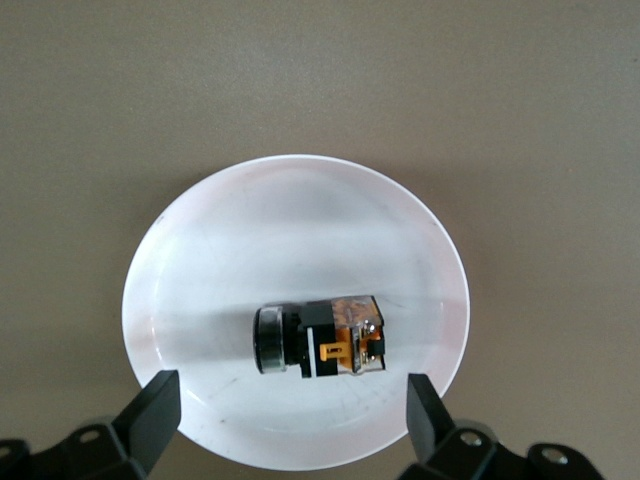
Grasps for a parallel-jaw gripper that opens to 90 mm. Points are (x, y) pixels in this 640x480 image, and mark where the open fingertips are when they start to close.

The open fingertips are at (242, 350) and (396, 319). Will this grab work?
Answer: Yes

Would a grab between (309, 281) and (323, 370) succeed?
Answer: Yes

